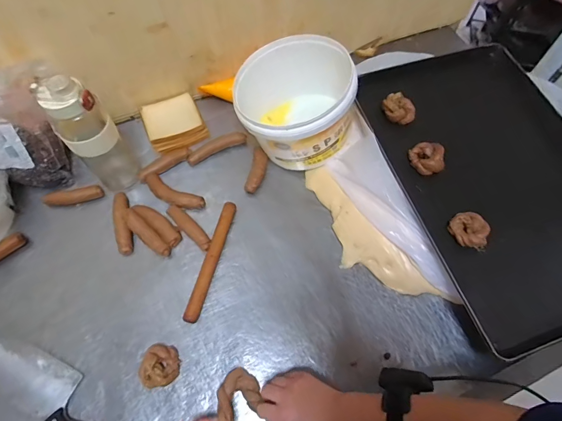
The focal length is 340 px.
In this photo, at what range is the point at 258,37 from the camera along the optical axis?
79.9cm

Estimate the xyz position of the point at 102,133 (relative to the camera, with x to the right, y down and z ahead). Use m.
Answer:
(-0.333, -0.145, 0.643)

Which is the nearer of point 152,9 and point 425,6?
point 152,9

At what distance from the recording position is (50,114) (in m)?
0.561

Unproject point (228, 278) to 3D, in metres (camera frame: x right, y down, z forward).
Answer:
(-0.101, 0.131, 0.659)

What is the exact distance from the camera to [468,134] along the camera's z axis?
34.13 inches

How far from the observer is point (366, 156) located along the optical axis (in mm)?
686

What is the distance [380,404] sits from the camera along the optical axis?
0.460m

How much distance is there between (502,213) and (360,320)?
1.757 ft

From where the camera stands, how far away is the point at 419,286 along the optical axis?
640 millimetres

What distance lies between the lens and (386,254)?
0.656 meters

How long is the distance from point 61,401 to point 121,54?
64.1cm

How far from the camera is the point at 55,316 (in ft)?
2.079

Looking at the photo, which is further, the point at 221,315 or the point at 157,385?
the point at 221,315

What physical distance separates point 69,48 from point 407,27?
863 mm

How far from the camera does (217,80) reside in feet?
2.796

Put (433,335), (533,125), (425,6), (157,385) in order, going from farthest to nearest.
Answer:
(425,6), (533,125), (433,335), (157,385)

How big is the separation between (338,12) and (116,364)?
0.894 metres

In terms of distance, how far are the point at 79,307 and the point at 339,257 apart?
0.501 metres

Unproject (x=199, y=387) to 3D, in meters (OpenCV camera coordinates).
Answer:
(-0.138, 0.299, 0.579)

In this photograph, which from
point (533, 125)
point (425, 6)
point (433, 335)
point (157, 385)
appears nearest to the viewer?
point (157, 385)

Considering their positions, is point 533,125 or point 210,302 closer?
point 210,302

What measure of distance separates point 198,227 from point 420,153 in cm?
46.8
